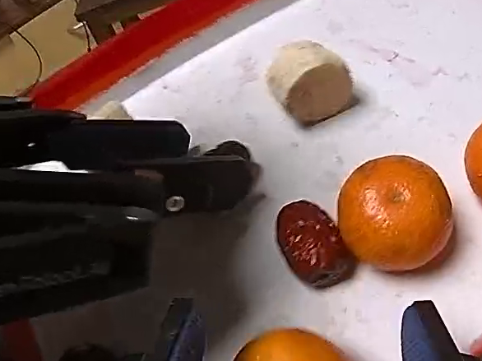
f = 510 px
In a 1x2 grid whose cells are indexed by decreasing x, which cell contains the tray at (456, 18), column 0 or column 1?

Column 0

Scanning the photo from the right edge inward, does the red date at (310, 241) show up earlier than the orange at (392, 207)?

No

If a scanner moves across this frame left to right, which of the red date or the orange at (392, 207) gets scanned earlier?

The red date

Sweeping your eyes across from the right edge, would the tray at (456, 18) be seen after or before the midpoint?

Before

